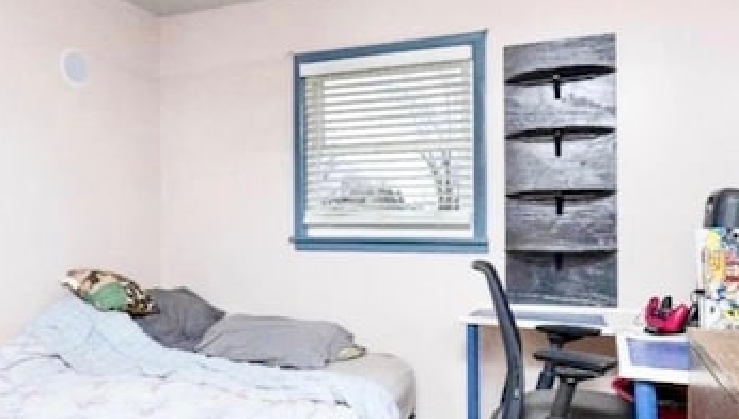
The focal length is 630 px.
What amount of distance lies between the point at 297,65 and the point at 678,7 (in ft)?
6.12

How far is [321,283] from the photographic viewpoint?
3.48 metres

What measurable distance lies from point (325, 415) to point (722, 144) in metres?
2.12

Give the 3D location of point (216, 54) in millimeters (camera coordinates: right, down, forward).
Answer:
(-929, -923, 3767)

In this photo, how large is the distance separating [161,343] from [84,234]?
30.2 inches

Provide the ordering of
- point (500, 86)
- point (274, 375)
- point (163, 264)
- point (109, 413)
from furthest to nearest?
point (163, 264)
point (500, 86)
point (274, 375)
point (109, 413)

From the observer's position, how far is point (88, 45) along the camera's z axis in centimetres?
332

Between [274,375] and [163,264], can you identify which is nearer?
[274,375]

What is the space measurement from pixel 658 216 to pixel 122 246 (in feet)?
9.10

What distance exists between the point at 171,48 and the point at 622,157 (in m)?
2.64

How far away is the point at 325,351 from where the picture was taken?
2.88 meters

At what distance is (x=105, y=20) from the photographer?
11.3 ft

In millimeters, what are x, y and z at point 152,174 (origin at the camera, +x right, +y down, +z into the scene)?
(-1343, -213, 3787)

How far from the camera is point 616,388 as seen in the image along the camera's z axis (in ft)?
8.58

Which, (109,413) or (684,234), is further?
(684,234)

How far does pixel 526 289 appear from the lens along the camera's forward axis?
316cm

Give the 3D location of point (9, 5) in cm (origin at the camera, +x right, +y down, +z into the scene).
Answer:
(-168, -95, 285)

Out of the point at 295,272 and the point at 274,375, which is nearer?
the point at 274,375

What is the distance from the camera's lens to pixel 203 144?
378cm

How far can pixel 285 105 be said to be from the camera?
11.8 ft

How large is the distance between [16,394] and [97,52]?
192cm

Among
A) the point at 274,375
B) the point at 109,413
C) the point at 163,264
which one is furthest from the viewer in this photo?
the point at 163,264

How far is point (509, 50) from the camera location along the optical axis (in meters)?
3.23
